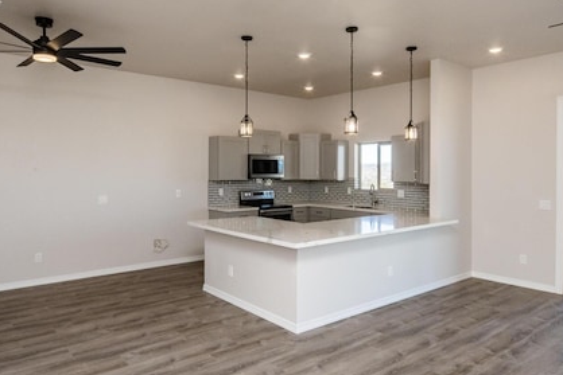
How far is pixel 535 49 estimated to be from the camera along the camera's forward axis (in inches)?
195

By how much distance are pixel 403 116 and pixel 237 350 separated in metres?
4.76

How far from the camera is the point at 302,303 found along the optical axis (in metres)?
3.99

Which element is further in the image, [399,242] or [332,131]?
[332,131]

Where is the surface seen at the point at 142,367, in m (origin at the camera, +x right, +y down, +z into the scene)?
(-1.06, 1.36, 3.25)

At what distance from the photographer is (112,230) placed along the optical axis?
6053 mm

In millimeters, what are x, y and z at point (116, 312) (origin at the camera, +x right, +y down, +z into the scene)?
(-1726, 1304, 4456)

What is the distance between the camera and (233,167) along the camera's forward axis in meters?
6.96

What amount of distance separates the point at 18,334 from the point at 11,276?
1.70m

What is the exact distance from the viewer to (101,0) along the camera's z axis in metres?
3.51

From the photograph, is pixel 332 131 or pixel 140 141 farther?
pixel 332 131

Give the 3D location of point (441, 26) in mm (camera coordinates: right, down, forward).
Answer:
(1572, -1598, 4190)

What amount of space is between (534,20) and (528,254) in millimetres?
2923

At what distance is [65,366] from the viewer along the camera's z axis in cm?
326

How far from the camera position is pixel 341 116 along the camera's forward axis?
790 centimetres

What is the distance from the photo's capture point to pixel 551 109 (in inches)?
205

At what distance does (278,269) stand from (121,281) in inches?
103

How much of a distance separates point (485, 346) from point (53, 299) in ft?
14.8

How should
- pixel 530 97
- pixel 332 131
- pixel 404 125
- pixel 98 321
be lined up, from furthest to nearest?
pixel 332 131
pixel 404 125
pixel 530 97
pixel 98 321

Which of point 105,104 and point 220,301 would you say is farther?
point 105,104

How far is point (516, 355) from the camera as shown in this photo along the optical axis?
351 centimetres

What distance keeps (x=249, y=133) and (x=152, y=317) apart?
2142 millimetres

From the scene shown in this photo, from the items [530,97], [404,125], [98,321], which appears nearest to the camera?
[98,321]
